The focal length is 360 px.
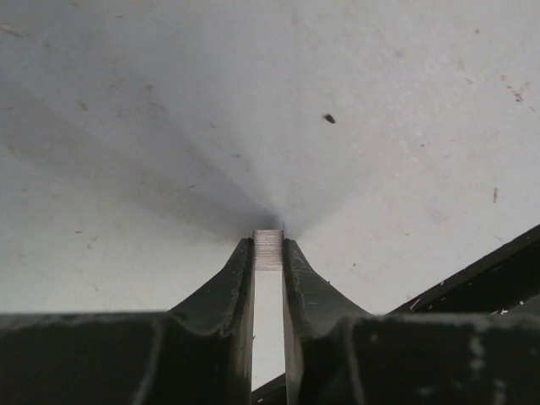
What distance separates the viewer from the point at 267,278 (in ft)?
0.55

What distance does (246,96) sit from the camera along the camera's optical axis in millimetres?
122

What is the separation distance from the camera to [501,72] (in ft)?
0.38

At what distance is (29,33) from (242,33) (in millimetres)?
67

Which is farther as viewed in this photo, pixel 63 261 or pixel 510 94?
pixel 63 261

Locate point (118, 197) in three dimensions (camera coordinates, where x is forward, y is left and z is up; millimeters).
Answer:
(145, 61, 2)

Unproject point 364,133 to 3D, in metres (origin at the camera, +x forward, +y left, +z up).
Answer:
(0.127, -0.033, 0.024)

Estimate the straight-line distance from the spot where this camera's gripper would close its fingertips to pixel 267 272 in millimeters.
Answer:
21

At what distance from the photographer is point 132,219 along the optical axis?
0.497ft

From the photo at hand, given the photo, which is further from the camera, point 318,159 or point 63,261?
point 63,261

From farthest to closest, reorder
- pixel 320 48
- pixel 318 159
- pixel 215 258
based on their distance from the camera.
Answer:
pixel 215 258 → pixel 318 159 → pixel 320 48

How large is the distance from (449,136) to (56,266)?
0.17m

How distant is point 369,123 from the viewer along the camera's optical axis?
12.5 centimetres

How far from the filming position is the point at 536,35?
10.8cm

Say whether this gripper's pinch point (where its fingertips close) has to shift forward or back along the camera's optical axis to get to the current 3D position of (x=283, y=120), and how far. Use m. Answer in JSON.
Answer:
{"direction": "back", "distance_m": 0.023}

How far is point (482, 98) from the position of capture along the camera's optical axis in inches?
4.69

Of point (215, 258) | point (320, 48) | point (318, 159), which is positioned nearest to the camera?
point (320, 48)

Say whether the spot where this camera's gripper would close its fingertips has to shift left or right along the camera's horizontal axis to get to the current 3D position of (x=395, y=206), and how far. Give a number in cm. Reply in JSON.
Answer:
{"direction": "right", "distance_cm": 5.0}

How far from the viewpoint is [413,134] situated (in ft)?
0.42

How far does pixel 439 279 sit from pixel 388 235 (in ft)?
0.12

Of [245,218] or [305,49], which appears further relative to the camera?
[245,218]

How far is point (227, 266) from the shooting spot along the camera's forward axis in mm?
112

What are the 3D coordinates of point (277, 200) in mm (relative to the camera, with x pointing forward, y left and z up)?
(144, -3, 1)

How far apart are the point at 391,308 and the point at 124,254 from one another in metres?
0.13

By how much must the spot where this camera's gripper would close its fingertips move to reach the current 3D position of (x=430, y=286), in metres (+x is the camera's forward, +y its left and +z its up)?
(0.017, -0.075, -0.021)

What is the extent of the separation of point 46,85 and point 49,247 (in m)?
0.07

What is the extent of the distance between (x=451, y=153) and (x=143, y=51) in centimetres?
11.1
